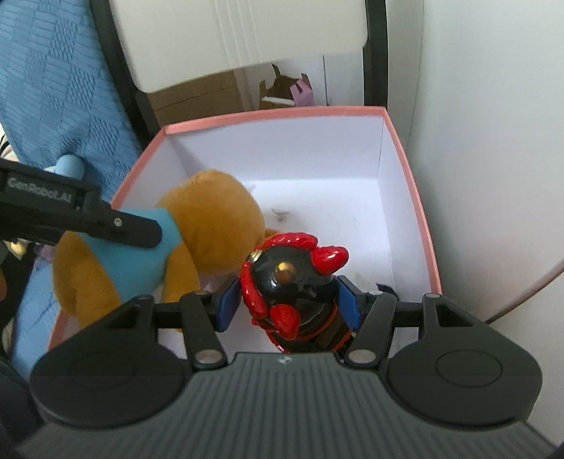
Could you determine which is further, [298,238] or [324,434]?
[298,238]

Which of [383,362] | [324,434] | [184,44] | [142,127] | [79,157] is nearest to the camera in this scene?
[324,434]

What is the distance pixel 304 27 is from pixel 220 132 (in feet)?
0.572

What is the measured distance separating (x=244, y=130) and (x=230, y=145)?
3.3 centimetres

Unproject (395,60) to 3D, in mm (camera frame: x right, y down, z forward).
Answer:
(192, -272, 359)

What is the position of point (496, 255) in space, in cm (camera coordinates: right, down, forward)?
(25.2, 4.3, 23.2)

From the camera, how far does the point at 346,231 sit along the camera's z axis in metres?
0.315

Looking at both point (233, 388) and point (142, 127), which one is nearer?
point (233, 388)

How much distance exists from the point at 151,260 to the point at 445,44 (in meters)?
0.398

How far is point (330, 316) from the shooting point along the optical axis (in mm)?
126

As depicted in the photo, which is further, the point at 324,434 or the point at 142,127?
the point at 142,127

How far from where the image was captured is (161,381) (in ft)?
0.145

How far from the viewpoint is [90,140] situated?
322mm

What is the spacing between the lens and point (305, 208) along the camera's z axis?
1.139 feet

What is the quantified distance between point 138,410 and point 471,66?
370mm

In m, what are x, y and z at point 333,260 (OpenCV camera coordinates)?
(0.022, 0.018, 0.115)

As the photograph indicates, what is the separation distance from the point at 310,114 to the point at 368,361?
0.959 ft

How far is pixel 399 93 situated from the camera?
1.310ft

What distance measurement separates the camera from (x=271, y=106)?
0.876 meters

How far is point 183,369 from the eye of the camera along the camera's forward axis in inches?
1.99

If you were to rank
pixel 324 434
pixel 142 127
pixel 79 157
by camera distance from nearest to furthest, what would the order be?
pixel 324 434
pixel 142 127
pixel 79 157

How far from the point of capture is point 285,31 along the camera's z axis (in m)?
0.238

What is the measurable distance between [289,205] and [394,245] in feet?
0.496
